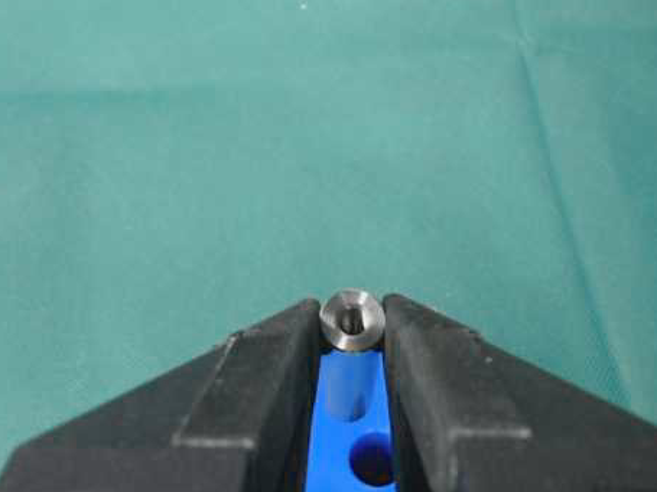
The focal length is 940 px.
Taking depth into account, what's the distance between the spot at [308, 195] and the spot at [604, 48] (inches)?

4.3 inches.

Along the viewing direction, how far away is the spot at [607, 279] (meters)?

0.268 meters.

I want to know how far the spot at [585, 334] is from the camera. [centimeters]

26.1 centimeters.

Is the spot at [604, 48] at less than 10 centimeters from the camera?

No.

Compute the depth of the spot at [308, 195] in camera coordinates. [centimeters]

28.0 centimeters.

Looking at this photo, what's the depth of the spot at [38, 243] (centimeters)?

27.3 centimeters.

